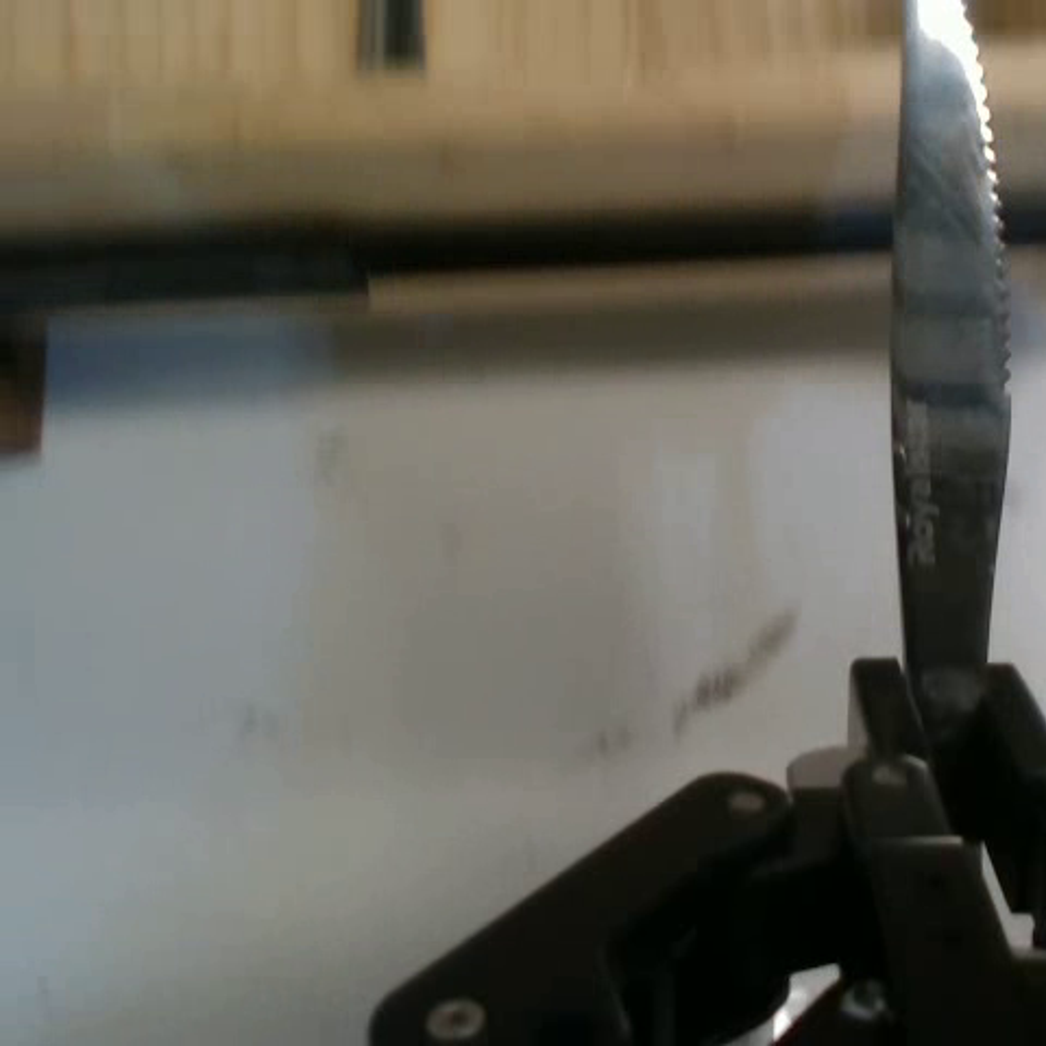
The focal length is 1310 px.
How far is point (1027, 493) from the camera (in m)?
0.367
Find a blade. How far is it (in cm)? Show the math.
Position in the image: (955, 327)
Endpoints: (890, 344), (1007, 344)
Span in pixels = 1007 − 890 = 117 px
Physical span ≈ 1.4 cm
Depth = focal length × physical span / span in pixels = 1310 × 1.4 / 117 = 15.7 cm
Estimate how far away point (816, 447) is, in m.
0.368
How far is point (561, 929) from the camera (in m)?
0.113
